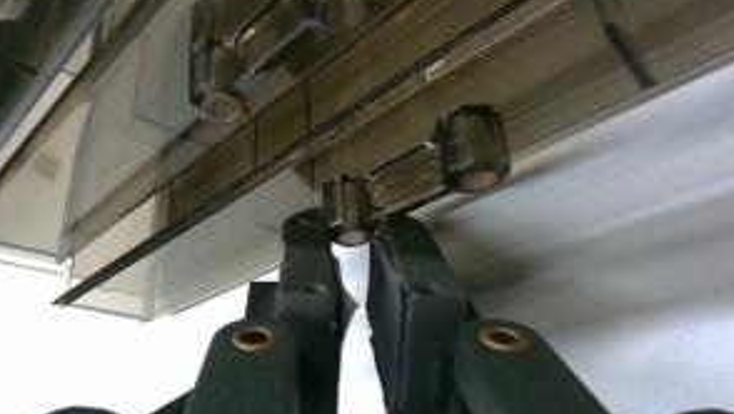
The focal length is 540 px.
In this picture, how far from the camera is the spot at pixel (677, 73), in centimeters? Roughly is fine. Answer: Around 8cm
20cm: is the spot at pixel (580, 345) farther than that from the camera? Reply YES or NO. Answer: NO
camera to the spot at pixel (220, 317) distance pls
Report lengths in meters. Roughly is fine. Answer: Around 0.15m
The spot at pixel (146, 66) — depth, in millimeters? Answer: Around 77mm
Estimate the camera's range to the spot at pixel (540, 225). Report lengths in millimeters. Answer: Around 101mm
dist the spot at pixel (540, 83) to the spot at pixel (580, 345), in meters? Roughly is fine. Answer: Around 0.04m
